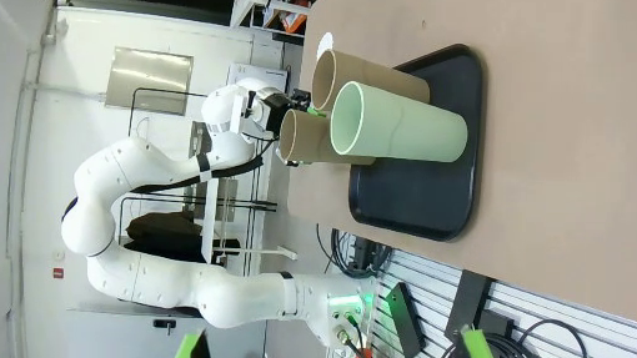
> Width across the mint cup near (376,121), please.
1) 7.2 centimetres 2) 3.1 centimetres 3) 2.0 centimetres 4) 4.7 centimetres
1) 7.2 centimetres
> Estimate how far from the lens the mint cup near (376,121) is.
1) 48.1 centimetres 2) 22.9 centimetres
1) 48.1 centimetres
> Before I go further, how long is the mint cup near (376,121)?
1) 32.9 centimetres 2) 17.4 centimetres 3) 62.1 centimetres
2) 17.4 centimetres
